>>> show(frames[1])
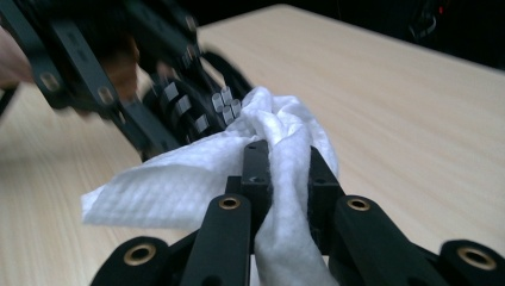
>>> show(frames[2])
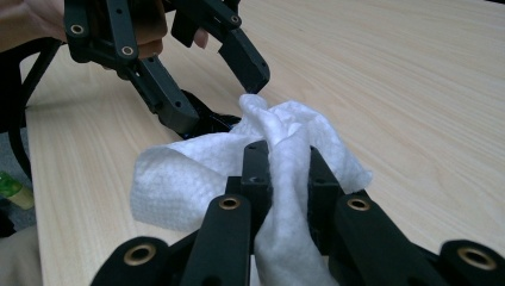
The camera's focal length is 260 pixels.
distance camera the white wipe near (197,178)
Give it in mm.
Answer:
approx. 104 millimeters
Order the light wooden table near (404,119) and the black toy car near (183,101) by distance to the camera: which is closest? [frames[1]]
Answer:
the black toy car
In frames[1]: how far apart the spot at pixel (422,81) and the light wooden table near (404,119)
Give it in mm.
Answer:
approx. 104 millimeters
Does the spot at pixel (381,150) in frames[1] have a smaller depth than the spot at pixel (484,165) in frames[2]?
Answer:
no
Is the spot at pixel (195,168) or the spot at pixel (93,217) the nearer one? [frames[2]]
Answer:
the spot at pixel (195,168)
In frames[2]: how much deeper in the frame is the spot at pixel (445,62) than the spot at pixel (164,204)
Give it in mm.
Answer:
approx. 169 millimeters
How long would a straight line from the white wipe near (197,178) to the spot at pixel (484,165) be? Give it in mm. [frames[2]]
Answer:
approx. 207 millimeters
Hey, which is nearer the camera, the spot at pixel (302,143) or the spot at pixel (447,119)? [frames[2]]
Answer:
the spot at pixel (302,143)
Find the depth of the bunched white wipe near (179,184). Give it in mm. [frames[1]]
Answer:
approx. 99 millimeters
